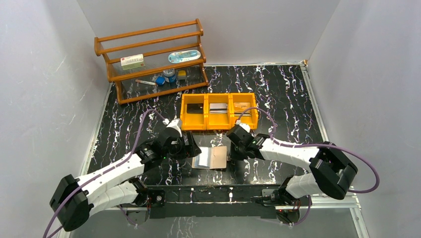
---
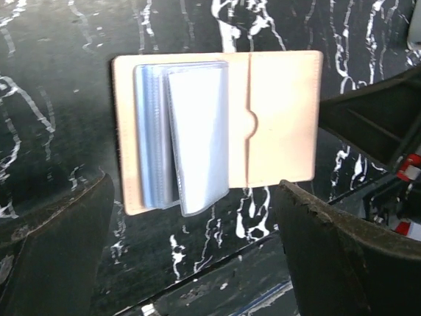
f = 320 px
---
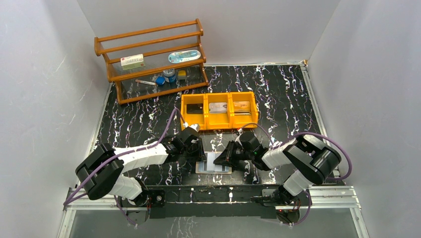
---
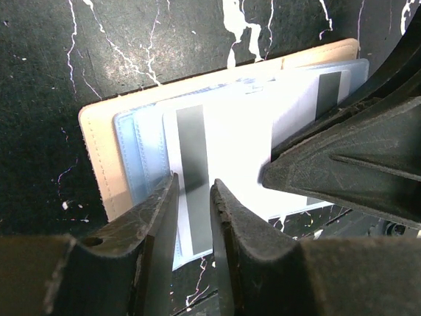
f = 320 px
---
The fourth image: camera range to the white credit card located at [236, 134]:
15.5 cm.
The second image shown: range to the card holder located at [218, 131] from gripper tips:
7.9 cm.
